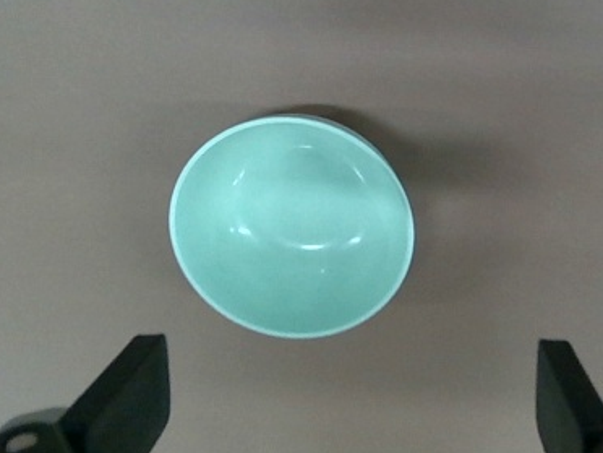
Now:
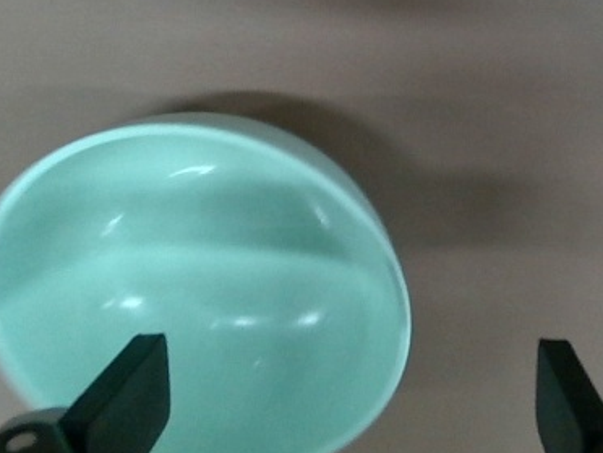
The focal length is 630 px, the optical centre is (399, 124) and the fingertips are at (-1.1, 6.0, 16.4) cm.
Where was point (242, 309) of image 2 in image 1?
[313, 236]
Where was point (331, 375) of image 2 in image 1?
[367, 273]
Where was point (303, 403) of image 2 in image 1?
[351, 290]
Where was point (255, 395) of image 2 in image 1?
[321, 287]
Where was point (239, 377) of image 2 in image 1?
[312, 277]
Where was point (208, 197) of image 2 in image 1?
[293, 166]
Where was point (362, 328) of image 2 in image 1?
[386, 244]
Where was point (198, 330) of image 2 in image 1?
[287, 247]
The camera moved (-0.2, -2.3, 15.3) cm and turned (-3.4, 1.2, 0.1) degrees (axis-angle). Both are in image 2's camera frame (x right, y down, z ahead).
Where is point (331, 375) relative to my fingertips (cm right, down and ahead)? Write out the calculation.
In image 1: (367, 273)
Lens distortion: small
With the camera's turn undone = (367, 273) rotated by (3.4, -1.2, -0.1) degrees = (354, 234)
Disparity in y = 234 - 375 = -141 px
Pixels from centre = 234 - 124 = 110 px
Depth = (focal length * move down - pixels from centre * move ahead) / disparity = (630 * (-2.3) - 110 * 15.3) / (-141) = (-1449 - 1683) / (-141) = -3132 / (-141) = 22.2 cm
Right of the camera = (x - centre x) * depth / focal length = (331 - 399) * 22.2 / 630 = -2.4 cm
Down from the camera = (y - centre y) * depth / focal length = (375 - 124) * 22.2 / 630 = 8.8 cm
From the fingertips = (right, down, depth) - fingertips = (-2.4, 8.8, 22.2) - (-1.1, 6.0, 16.4) = (-1.3, 2.8, 5.8) cm
Is that point where the fingertips would close? no
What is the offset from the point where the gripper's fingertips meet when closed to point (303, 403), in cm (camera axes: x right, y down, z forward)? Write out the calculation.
In image 1: (351, 290)
Lens distortion: small
With the camera's turn undone = (351, 290) rotated by (3.4, -1.2, -0.1) degrees = (339, 251)
Disparity in y = 251 - 403 = -152 px
Pixels from centre = 251 - 124 = 127 px
Depth = (focal length * move down - pixels from centre * move ahead) / disparity = (630 * (-2.3) - 127 * 15.3) / (-152) = (-1449 - 1943.1) / (-152) = -3392.1 / (-152) = 22.3 cm
Right of the camera = (x - centre x) * depth / focal length = (303 - 399) * 22.3 / 630 = -3.4 cm
Down from the camera = (y - centre y) * depth / focal length = (403 - 124) * 22.3 / 630 = 9.9 cm
From the fingertips = (right, down, depth) - fingertips = (-3.4, 9.9, 22.3) - (-1.1, 6.0, 16.4) = (-2.3, 3.9, 5.9) cm
Is that point where the fingertips would close? no
